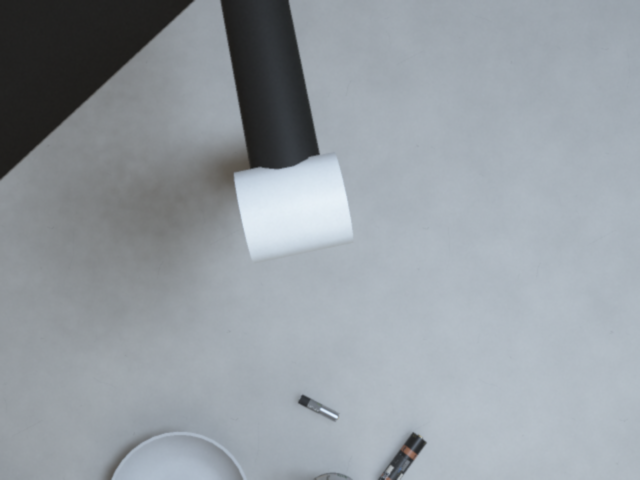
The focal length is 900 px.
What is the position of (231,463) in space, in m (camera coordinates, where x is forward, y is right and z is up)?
(0.910, -0.089, -0.225)

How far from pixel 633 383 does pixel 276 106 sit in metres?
0.615

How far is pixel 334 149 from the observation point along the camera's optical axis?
99.4 centimetres

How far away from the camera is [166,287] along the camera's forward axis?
971mm

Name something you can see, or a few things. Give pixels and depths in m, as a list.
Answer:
- battery (404, 458): 0.924 m

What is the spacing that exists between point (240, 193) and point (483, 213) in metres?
0.544

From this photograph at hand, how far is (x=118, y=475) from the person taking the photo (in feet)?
2.966

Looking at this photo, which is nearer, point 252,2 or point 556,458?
point 252,2

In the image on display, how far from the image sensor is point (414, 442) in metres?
0.927

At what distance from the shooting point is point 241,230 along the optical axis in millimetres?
980

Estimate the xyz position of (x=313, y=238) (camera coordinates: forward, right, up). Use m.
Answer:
(0.491, -0.004, 0.001)

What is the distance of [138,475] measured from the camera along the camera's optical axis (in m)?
0.925

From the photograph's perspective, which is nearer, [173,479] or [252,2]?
[252,2]

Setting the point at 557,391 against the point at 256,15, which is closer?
the point at 256,15

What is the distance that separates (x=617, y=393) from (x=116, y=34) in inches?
48.08

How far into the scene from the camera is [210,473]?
0.936 m

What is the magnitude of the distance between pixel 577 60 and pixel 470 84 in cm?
12.3

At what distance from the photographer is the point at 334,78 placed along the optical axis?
100.6cm
